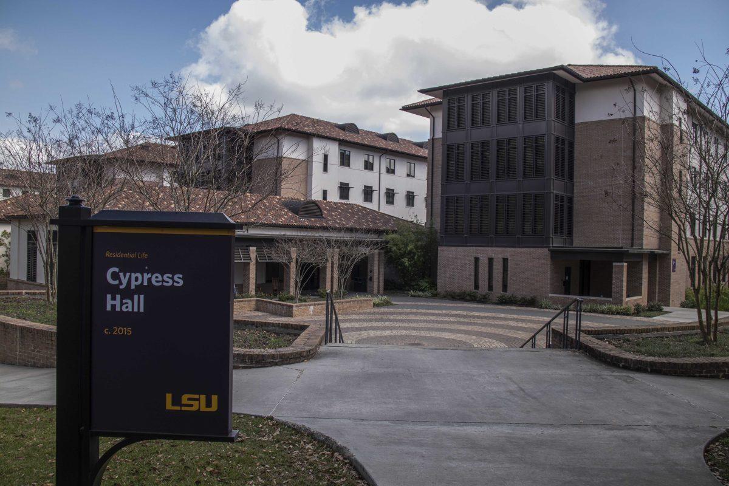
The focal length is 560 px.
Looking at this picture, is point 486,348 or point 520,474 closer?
point 520,474

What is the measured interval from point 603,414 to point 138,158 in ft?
41.6

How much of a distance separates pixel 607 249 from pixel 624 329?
1440cm

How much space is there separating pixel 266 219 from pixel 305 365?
19.7 m

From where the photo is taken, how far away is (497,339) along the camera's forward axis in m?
17.7

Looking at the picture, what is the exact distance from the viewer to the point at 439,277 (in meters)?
32.8

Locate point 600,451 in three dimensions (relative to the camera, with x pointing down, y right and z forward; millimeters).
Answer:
(2220, 2511, 6000)

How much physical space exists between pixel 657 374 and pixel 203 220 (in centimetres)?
919

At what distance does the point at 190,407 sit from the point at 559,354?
9773 millimetres

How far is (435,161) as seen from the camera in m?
37.4

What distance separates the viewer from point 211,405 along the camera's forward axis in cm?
338

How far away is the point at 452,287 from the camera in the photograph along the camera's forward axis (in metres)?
32.2

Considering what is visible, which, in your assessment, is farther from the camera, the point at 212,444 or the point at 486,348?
the point at 486,348

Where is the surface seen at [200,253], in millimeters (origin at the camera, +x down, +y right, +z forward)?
(60, -986, 3383)

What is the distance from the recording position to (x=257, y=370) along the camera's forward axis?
9609mm

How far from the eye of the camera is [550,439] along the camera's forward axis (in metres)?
6.38

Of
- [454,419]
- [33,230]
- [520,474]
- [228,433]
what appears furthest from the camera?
[33,230]

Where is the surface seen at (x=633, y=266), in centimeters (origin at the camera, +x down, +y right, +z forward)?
(119, 1370, 2867)

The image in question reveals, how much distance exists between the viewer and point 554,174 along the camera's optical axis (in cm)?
2942

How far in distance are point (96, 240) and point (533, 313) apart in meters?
24.5

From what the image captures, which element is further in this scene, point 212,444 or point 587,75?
point 587,75

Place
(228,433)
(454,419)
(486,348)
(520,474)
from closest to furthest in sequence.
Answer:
(228,433)
(520,474)
(454,419)
(486,348)

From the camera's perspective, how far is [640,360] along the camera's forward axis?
998 cm
